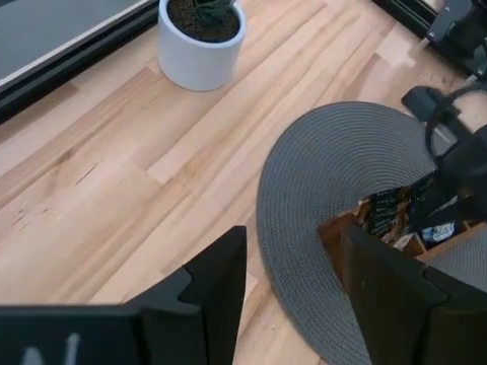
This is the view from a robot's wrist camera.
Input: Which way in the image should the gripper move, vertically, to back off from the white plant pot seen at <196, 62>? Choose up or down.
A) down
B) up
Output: A)
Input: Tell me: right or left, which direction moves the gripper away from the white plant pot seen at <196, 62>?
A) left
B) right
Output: B)
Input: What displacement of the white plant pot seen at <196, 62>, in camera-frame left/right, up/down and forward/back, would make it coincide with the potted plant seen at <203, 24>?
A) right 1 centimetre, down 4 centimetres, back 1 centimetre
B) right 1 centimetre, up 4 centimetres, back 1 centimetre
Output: B)
